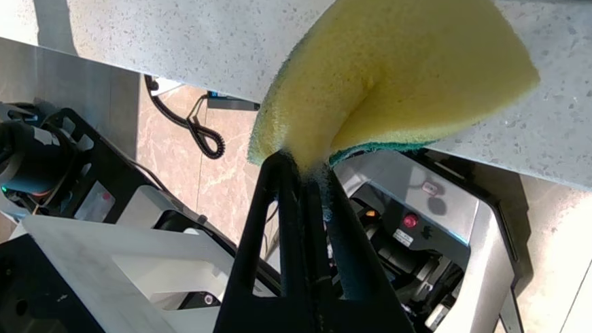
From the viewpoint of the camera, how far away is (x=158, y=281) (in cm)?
36.7

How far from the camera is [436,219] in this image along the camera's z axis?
3.132 ft

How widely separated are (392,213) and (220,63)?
0.70 m

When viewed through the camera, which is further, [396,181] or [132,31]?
[396,181]

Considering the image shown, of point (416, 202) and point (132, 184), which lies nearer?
point (132, 184)

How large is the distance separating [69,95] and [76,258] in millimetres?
2222

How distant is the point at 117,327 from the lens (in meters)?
0.23

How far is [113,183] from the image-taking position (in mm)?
540

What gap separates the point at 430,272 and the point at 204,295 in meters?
0.74

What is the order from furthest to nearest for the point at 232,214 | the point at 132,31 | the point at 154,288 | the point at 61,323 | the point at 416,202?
the point at 232,214 → the point at 416,202 → the point at 132,31 → the point at 154,288 → the point at 61,323

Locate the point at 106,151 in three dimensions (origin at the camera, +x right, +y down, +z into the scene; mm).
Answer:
(-251, -21, 560)

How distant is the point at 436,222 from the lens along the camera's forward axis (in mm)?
955

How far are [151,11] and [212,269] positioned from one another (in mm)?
272

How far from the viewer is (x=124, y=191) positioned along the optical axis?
529mm

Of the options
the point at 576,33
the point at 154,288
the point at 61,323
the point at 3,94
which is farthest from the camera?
the point at 3,94

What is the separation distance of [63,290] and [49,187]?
1.255ft

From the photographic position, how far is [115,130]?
199.5 centimetres

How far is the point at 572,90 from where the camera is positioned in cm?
26.8

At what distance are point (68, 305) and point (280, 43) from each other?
25.3 centimetres

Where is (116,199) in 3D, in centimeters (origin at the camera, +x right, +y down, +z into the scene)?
(-22.6, 4.1, 53.1)

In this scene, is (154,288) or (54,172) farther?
(54,172)

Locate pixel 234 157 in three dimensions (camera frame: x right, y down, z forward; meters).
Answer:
(-0.229, -0.034, 1.592)

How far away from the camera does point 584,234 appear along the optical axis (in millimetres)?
1045
